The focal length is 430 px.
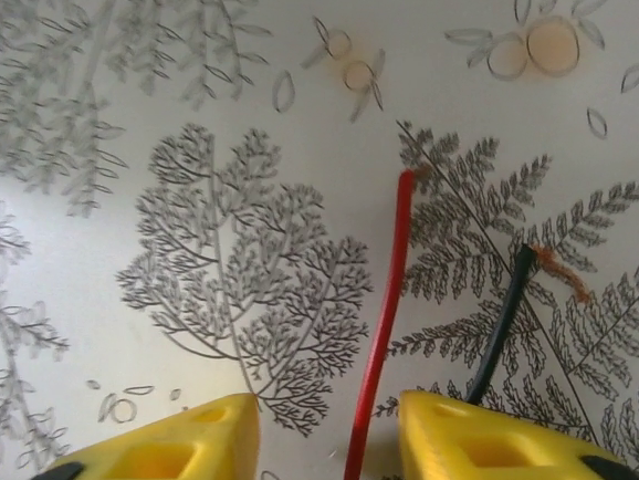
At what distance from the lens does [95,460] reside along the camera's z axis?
64 millimetres

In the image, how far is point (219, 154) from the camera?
0.103m

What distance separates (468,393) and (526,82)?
0.070 metres

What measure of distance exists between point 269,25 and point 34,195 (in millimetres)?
71

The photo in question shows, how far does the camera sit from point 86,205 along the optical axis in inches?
4.18

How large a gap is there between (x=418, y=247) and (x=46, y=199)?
0.092 meters

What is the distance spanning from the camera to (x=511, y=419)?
2.87 inches

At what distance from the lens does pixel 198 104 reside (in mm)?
104

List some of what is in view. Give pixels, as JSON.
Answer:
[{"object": "black wire", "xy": [503, 325]}, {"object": "red wire", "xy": [381, 336]}]

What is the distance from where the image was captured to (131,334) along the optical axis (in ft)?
0.340

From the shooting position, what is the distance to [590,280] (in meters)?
0.092

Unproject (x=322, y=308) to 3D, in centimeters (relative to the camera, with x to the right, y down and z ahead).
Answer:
(0.1, 1.6, 9.9)

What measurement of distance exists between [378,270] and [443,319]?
0.059 ft

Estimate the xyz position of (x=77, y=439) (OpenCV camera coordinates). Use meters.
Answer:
(-0.059, 0.049, 0.104)

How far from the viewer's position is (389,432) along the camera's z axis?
96 millimetres
